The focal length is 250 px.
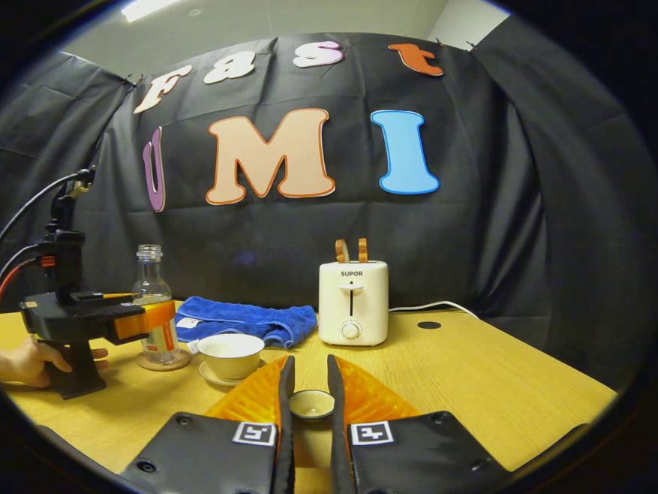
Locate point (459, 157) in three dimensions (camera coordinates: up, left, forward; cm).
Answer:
(29.9, -38.6, 58.0)

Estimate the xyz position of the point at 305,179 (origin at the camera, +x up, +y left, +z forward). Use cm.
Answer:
(21.2, 6.3, 63.7)

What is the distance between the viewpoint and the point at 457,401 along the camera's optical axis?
0.640 ft

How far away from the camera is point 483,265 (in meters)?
0.578

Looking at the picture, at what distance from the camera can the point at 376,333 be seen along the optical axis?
0.399 m

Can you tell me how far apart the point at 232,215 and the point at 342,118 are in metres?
0.471

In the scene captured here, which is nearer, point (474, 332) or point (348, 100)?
point (474, 332)

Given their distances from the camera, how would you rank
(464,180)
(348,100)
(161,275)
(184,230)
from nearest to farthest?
(161,275) → (464,180) → (348,100) → (184,230)

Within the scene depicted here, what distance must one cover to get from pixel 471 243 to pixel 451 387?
18.72 inches

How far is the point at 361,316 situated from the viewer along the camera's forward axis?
15.81 inches

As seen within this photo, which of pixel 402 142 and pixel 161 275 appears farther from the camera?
pixel 402 142

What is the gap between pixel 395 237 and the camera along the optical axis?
2.040 feet

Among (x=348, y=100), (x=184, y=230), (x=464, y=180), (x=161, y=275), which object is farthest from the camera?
(x=184, y=230)

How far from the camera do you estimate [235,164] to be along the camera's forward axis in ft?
2.094

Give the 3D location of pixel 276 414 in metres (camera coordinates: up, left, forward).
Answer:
(-0.076, 0.020, 0.072)

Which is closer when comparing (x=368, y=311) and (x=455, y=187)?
(x=368, y=311)

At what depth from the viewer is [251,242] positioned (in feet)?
2.185

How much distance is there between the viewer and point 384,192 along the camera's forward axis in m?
0.621

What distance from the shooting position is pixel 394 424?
0.196 ft

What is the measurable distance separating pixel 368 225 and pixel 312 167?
24.1cm

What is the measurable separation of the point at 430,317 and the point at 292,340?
37.9cm

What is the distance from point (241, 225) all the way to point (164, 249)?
1.101ft

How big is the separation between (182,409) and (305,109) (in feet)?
2.778
